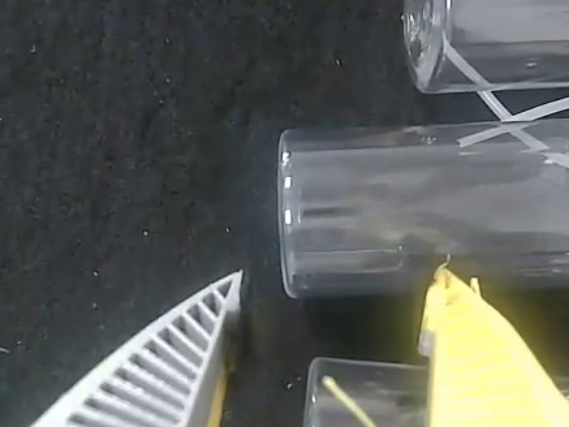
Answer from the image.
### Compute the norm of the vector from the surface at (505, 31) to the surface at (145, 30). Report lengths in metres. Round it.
about 0.12 meters

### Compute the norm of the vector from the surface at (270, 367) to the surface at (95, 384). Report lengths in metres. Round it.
about 0.07 meters

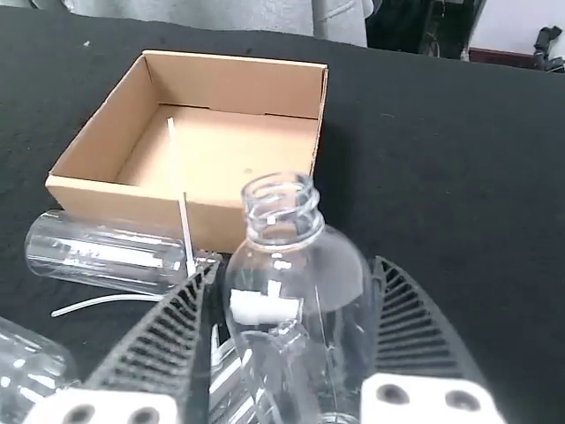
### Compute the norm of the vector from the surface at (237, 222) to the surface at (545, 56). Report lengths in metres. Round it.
about 1.39 meters

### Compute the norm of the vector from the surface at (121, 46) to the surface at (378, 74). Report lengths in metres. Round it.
about 0.27 meters

